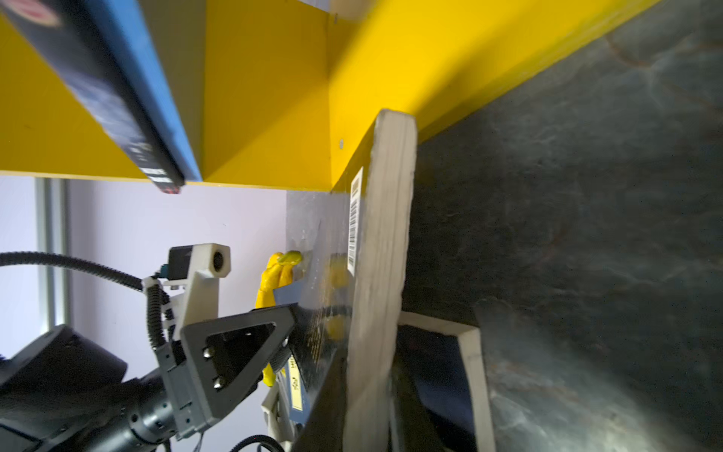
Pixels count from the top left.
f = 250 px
Operator: Which of the two, the spot at (314, 21) or the spot at (657, 100), is further from the camera?
Robot: Probably the spot at (314, 21).
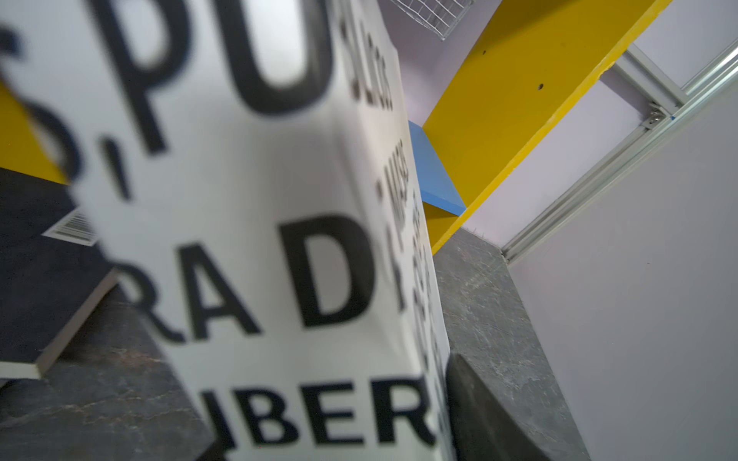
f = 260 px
Operator: Which of the two, the spot at (84, 308) or the spot at (120, 323), is further from the camera?
Robot: Probably the spot at (120, 323).
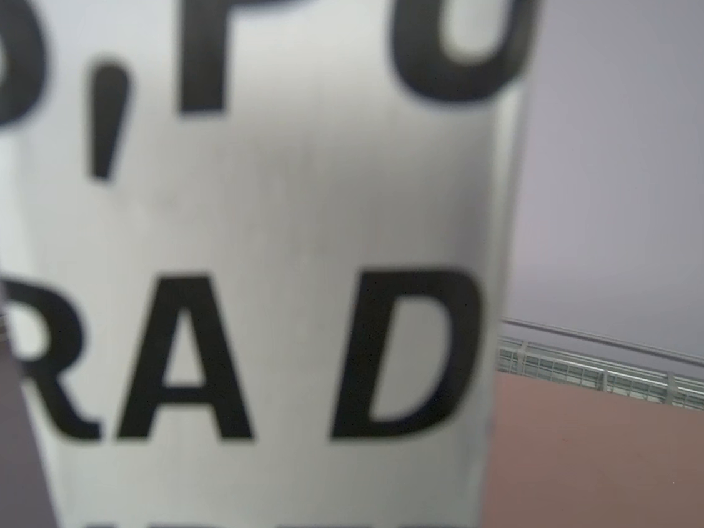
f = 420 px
Operator: Which of the two, the spot at (0, 333) or the spot at (637, 510), is further from the camera?
Robot: Probably the spot at (0, 333).
